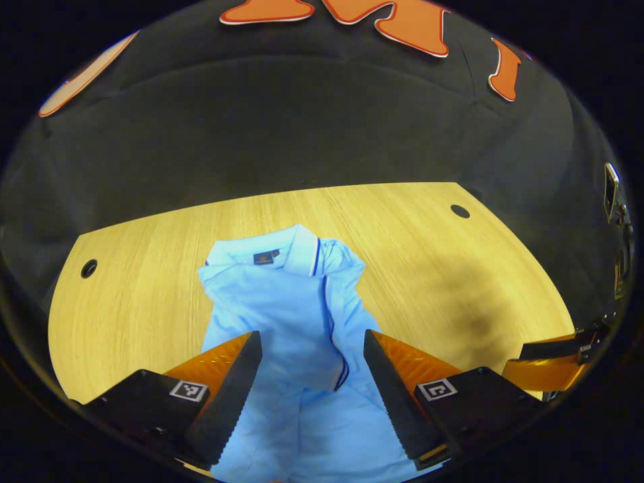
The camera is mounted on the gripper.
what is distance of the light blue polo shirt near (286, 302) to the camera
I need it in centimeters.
about 24.9 cm

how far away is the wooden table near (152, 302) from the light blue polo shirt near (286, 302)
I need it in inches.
about 8.3 in

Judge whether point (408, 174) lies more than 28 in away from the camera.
no

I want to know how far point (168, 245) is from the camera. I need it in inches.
about 12.8 in

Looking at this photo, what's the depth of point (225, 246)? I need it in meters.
about 0.322 m

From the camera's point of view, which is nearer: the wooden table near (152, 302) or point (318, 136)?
the wooden table near (152, 302)

